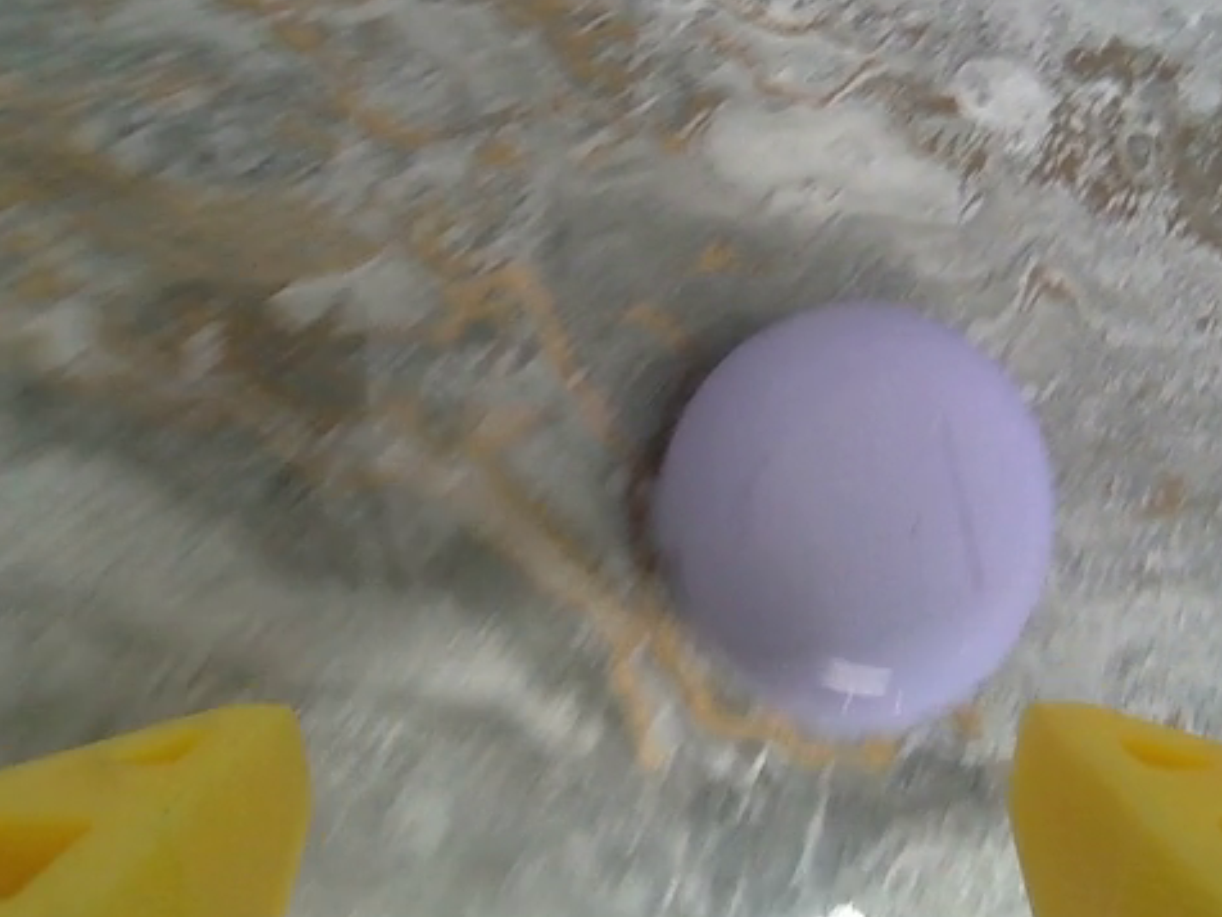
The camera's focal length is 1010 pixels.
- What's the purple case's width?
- I'd say 47 millimeters.
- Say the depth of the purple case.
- Approximately 108 millimeters.
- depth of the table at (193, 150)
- I'd say 104 millimeters.
